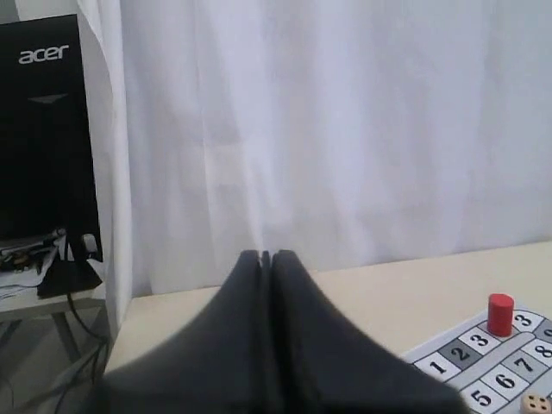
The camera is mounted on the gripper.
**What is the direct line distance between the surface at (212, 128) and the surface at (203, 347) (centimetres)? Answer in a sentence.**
The distance of the surface at (212, 128) from the surface at (203, 347) is about 68.2 cm.

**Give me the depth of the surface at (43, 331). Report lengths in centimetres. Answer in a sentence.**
From where the picture was taken, the surface at (43, 331) is about 201.3 cm away.

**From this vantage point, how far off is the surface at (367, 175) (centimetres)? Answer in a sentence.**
From where the picture was taken, the surface at (367, 175) is about 79.5 cm away.

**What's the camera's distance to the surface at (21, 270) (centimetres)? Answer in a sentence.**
The estimated depth of the surface at (21, 270) from the camera is 101.9 cm.

